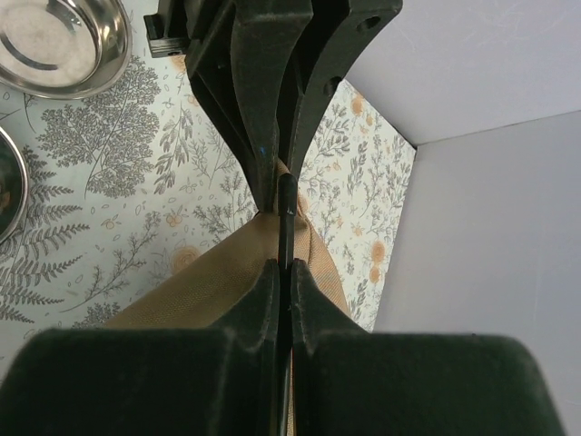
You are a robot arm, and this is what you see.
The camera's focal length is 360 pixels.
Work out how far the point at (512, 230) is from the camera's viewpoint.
21.2 in
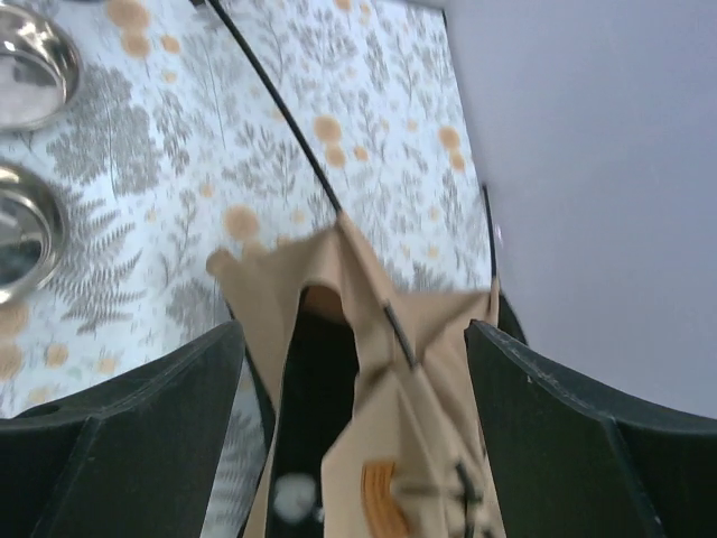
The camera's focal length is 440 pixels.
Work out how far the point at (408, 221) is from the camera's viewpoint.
23.8 in
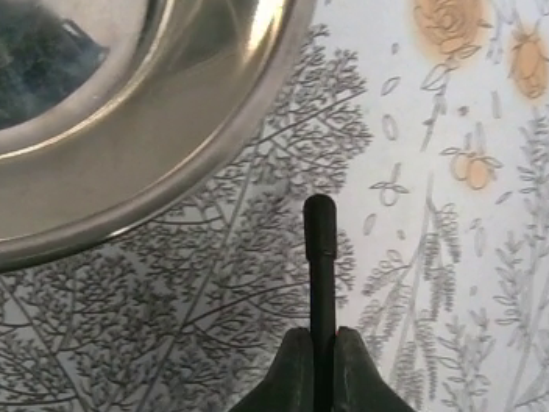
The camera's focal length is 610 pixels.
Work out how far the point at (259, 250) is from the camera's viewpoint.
6.3 in
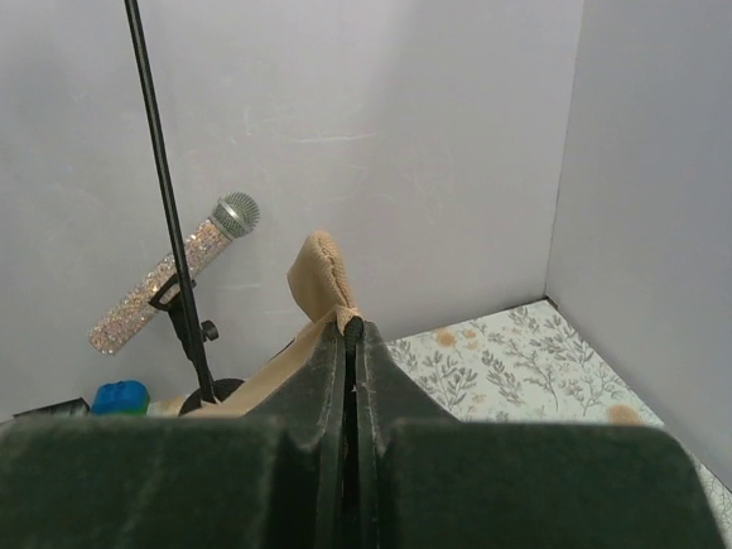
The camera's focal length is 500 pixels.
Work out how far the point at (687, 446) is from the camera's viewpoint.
23.5 in
